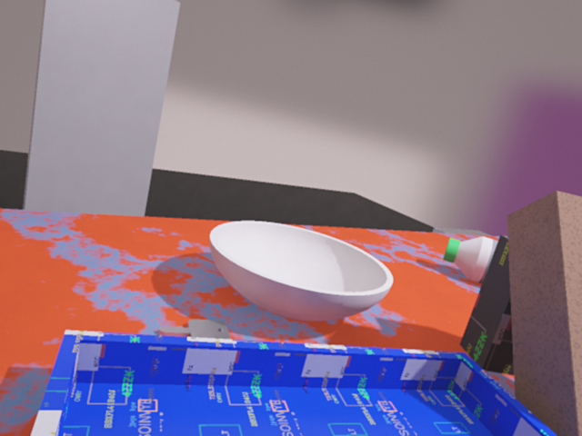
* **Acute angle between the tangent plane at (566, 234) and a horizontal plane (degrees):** 55
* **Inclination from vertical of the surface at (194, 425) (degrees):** 90
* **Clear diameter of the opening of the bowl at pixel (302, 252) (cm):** 14
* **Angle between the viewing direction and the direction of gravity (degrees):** 76
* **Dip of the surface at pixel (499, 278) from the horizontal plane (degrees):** 90
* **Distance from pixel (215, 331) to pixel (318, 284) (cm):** 13
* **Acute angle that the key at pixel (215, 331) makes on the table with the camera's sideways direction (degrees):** 20
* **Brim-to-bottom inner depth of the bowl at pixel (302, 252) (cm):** 4
